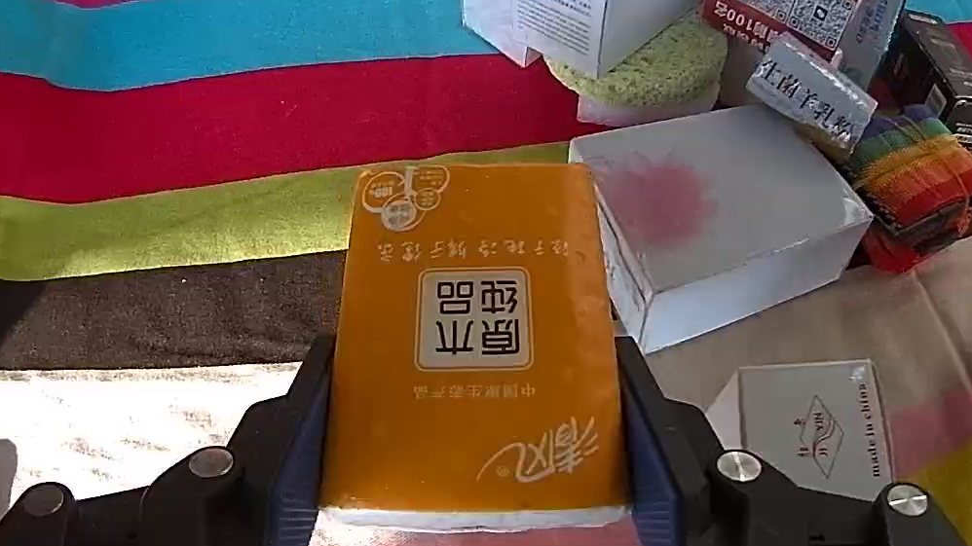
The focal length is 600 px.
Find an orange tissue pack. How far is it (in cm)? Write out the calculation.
Location: (476, 345)
Edge pixels: (336, 346), (614, 346)
Size in the image = 614 - 336 = 278 px
True size ~ 5.0 cm
Depth = focal length * true size / size in the image = 600 * 5.0 / 278 = 10.8 cm
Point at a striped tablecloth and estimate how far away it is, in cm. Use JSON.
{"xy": [92, 61], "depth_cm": 27.1}
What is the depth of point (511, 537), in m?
0.14
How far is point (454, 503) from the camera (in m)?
0.09
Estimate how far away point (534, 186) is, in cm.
12.4
